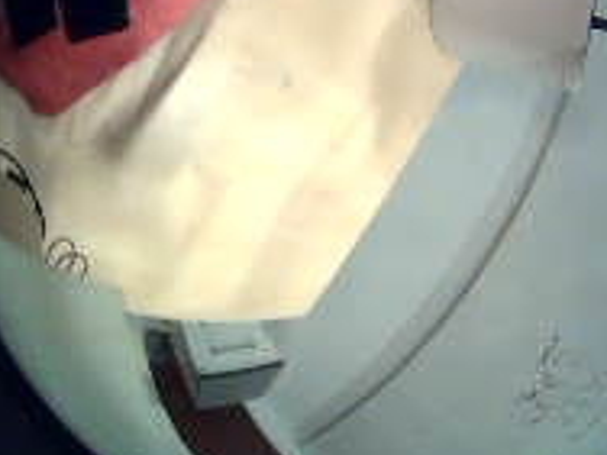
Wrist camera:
I'm checking: pixel (337, 62) further than 0.4 metres from the camera? Reply YES or NO.

NO

I'm checking: pixel (198, 79) further than 0.4 metres from the camera? Reply YES or NO.

NO

I'm checking: pixel (360, 117) further than 0.6 metres from the camera? Reply YES or NO.

NO

I'm checking: pixel (211, 133) further than 0.52 metres from the camera? Reply YES or NO.

NO

I'm checking: pixel (360, 185) further than 0.5 metres from the camera? Reply YES or NO.

NO

I'm checking: pixel (227, 82) further than 0.5 metres from the camera? Reply YES or NO.

NO

